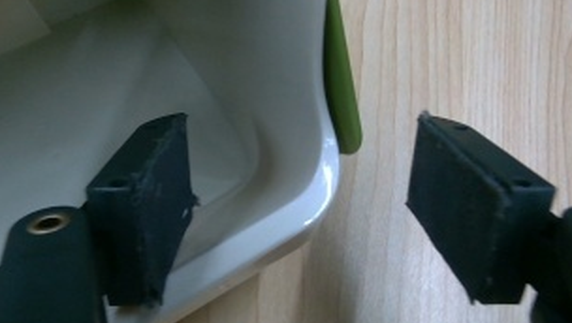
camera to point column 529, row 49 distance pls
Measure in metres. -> 0.185 m
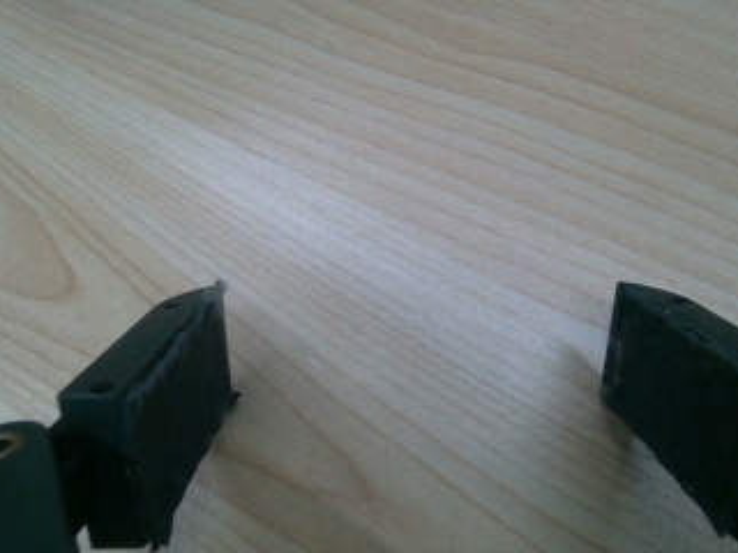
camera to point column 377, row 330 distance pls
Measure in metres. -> 0.109 m
